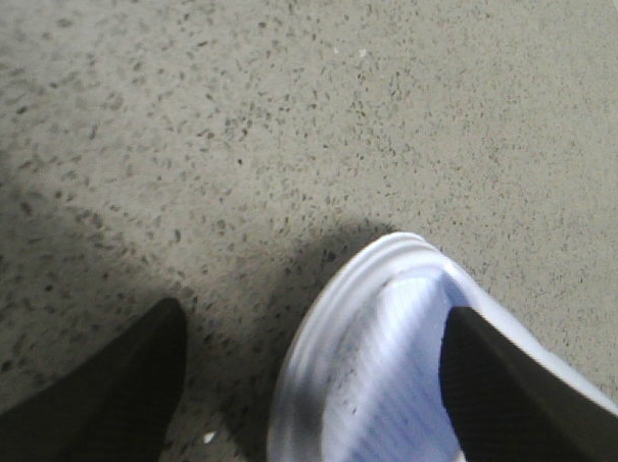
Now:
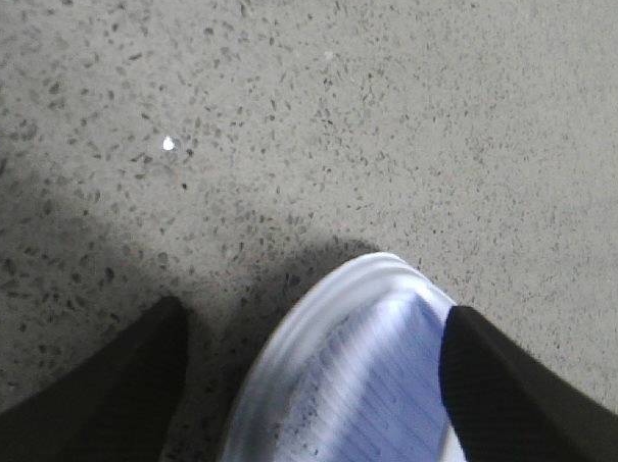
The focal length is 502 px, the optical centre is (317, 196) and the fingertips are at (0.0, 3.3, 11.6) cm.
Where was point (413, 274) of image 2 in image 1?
[438, 253]
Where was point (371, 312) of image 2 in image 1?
[401, 286]
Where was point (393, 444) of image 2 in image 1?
[419, 416]
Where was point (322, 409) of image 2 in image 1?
[360, 370]
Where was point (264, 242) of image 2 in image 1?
[305, 218]
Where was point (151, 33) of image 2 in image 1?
[215, 23]
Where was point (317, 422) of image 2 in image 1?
[356, 381]
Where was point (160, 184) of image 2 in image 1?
[220, 158]
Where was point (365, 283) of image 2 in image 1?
[394, 258]
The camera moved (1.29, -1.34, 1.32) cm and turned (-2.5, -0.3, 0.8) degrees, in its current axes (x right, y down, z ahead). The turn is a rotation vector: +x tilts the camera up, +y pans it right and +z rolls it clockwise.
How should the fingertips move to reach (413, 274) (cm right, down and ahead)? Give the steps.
In image 1: (438, 253)
Lens distortion: small
Without the rotation = (438, 253) rotated by (2.5, 0.3, -0.8) degrees = (441, 229)
Shift in y = 229 - 274 = -45 px
Pixels from centre = 229 - 196 = 33 px
Depth = (focal length * move down - pixels from centre * move ahead) / shift = (502 * (-1.34) - 33 * 1.32) / (-45) = (-672.68 - 43.56) / (-45) = -716.24 / (-45) = 15.9 cm
Right of the camera = (x - centre x) * depth / focal length = (413 - 317) * 15.9 / 502 = 3.0 cm
Down from the camera = (y - centre y) * depth / focal length = (274 - 196) * 15.9 / 502 = 2.5 cm
Offset = (right, down, depth) - fingertips = (3.0, 2.5, 15.9) - (0.0, 3.3, 11.6) = (3.0, -0.8, 4.3) cm
Between the fingers? no
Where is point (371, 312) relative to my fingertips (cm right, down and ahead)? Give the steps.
In image 1: (401, 286)
Lens distortion: small
Without the rotation = (401, 286) rotated by (2.5, 0.3, -0.8) degrees = (404, 262)
Shift in y = 262 - 312 = -50 px
Pixels from centre = 262 - 196 = 66 px
Depth = (focal length * move down - pixels from centre * move ahead) / shift = (502 * (-1.34) - 66 * 1.32) / (-50) = (-672.68 - 87.12) / (-50) = -759.8 / (-50) = 15.2 cm
Right of the camera = (x - centre x) * depth / focal length = (371 - 317) * 15.2 / 502 = 1.6 cm
Down from the camera = (y - centre y) * depth / focal length = (312 - 196) * 15.2 / 502 = 3.5 cm
Offset = (right, down, depth) - fingertips = (1.6, 3.5, 15.2) - (0.0, 3.3, 11.6) = (1.6, 0.2, 3.6) cm
Between the fingers? no
